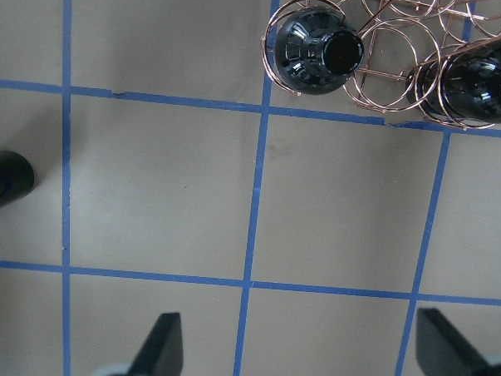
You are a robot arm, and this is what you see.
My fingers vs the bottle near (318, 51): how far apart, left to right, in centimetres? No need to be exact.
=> right 2
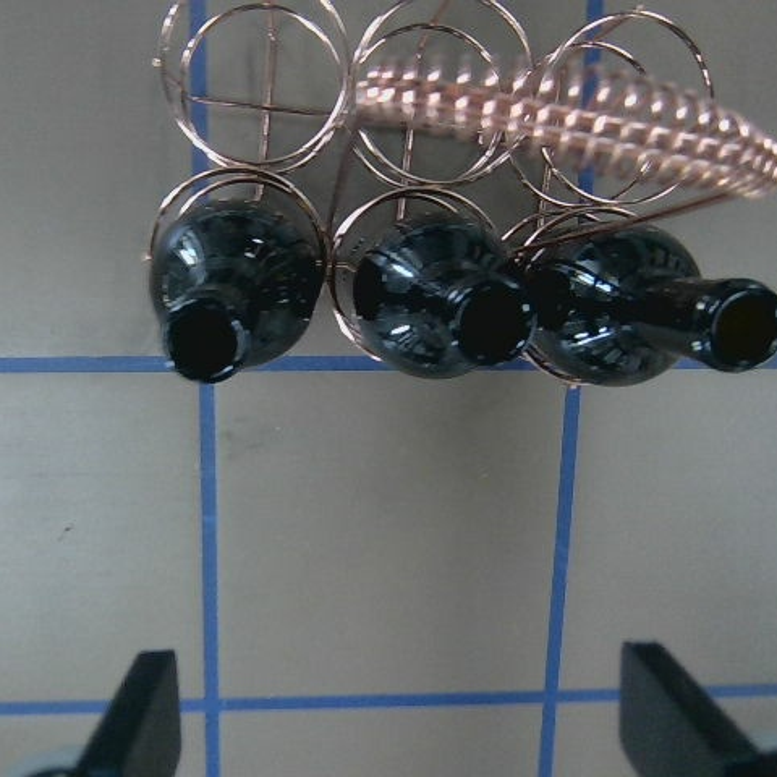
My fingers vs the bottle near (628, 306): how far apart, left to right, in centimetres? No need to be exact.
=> right 10
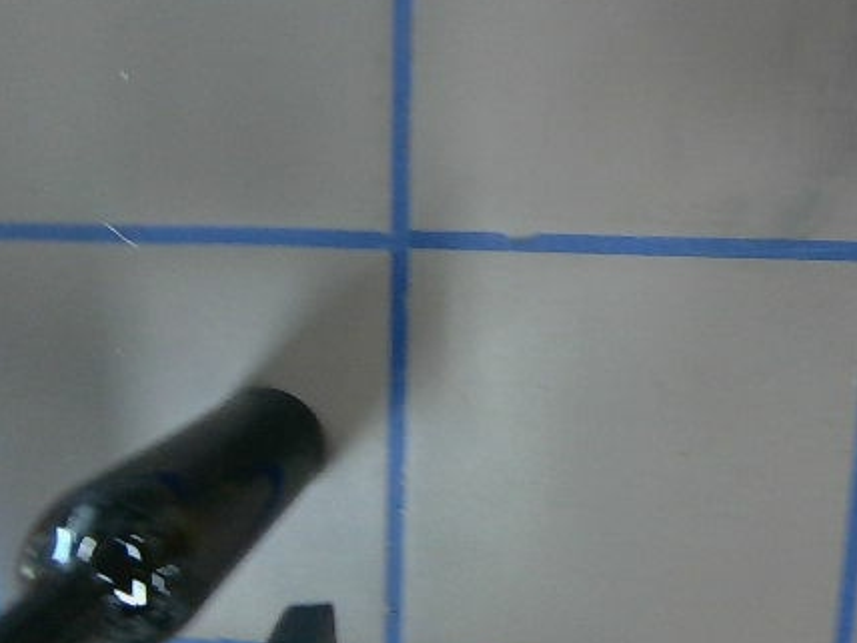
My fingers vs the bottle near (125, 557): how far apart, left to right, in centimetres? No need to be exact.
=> left 17
